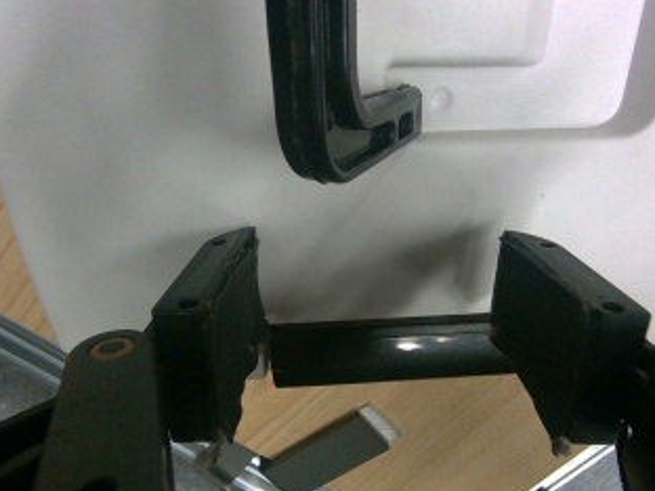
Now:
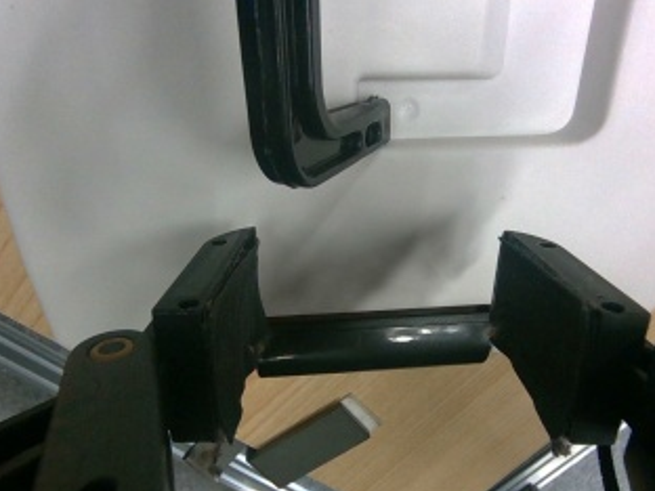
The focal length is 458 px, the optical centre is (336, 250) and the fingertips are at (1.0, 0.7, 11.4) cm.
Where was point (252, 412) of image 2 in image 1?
[266, 420]
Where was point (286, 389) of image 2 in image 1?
[302, 397]
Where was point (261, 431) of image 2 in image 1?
[275, 440]
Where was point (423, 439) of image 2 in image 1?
[444, 451]
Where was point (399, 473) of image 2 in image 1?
[419, 485]
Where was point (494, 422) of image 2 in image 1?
[518, 435]
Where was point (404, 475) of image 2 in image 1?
[423, 487]
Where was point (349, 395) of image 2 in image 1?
[368, 404]
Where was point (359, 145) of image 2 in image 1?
[392, 137]
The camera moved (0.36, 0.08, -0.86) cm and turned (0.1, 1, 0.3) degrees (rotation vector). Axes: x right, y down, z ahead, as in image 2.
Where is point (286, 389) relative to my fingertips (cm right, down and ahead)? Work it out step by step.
Match in image 1: (302, 397)
Lens distortion: small
With the camera's turn undone = (302, 397) rotated by (-0.1, -1, -0.3) degrees = (295, 398)
Disparity in x = 295 - 286 = 9 px, too small to triangulate
Depth by eye: about 16.4 cm
Right of the camera = (x - centre x) * depth / focal length = (286 - 336) * 16.4 / 458 = -1.8 cm
Down from the camera = (y - centre y) * depth / focal length = (389 - 250) * 16.4 / 458 = 5.0 cm
Offset = (right, down, depth) - fingertips = (-1.8, 5.0, 16.4) - (1.0, 0.7, 11.4) = (-2.8, 4.3, 5.0) cm
Would closing now pinch that exact spot? no
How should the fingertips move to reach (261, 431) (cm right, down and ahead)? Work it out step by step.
Match in image 1: (275, 440)
Lens distortion: small, but the point shifts too little to triangulate reliably
Depth by eye: about 17.0 cm
Right of the camera = (x - centre x) * depth / focal length = (261 - 336) * 17.0 / 458 = -2.8 cm
Down from the camera = (y - centre y) * depth / focal length = (431 - 250) * 17.0 / 458 = 6.7 cm
Offset = (right, down, depth) - fingertips = (-2.8, 6.7, 17.0) - (1.0, 0.7, 11.4) = (-3.8, 6.0, 5.6) cm
Would closing now pinch that exact spot? no
